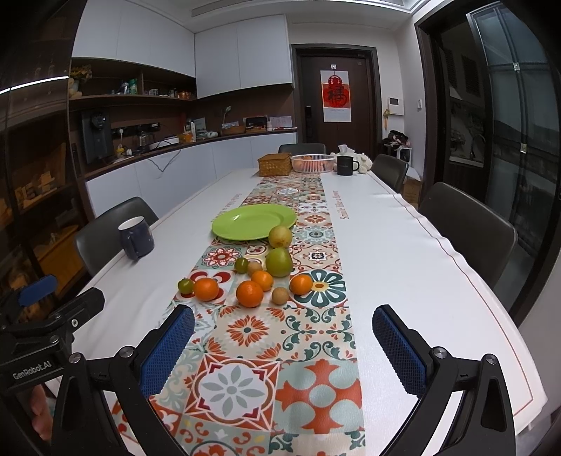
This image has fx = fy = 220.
- From the camera's view, the large green fruit seen at <277, 260> is not on which side of the black mug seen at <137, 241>: right or left?
= left
- If the black mug gets towed away from the middle of the image, which side goes first, right or left?
= left
